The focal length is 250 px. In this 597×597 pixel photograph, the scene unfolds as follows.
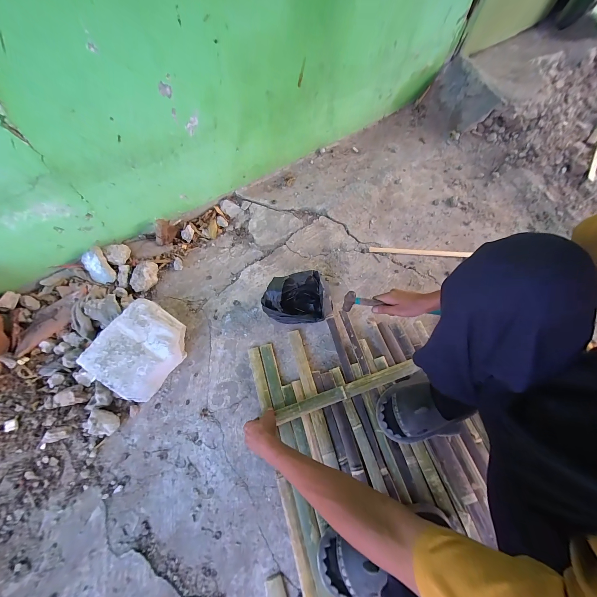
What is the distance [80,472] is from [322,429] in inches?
25.13

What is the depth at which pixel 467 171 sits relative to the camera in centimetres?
101.7

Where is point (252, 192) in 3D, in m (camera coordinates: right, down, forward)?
(-0.176, -0.406, 0.959)

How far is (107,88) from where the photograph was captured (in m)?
0.536

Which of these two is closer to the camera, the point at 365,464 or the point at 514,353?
the point at 514,353

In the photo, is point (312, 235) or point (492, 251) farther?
point (312, 235)

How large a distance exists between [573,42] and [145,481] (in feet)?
8.454

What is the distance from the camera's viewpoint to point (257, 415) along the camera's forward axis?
691mm

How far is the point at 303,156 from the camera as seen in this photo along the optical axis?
1020 mm

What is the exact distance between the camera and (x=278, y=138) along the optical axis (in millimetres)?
912

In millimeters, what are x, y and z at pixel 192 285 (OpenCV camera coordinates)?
(-356, -44, 842)

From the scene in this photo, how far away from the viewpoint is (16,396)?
69.4 cm

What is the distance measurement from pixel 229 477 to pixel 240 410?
16.0cm

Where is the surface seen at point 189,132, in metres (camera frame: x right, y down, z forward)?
(-0.301, -0.460, 0.697)

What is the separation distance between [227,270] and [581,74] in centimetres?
194.8

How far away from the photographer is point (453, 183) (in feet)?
3.286

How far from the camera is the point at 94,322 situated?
2.500ft

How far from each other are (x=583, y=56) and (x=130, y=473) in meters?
2.505

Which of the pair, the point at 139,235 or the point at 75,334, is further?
the point at 139,235

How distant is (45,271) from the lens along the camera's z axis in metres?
0.807

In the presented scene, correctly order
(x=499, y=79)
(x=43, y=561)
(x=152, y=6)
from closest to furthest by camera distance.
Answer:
(x=152, y=6)
(x=43, y=561)
(x=499, y=79)

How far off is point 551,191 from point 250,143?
1.157m

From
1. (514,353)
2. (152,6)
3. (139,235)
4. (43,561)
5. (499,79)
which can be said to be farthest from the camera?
(499,79)
